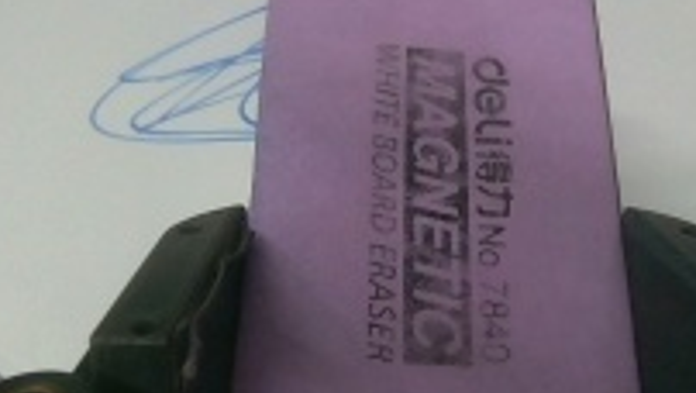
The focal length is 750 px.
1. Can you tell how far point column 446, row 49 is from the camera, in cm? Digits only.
10.7
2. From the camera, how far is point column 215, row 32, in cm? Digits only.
28.3
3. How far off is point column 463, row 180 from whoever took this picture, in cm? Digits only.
9.6
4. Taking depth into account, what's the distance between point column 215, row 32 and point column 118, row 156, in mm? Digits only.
61
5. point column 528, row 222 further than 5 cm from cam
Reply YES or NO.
YES
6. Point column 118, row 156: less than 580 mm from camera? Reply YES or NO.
YES
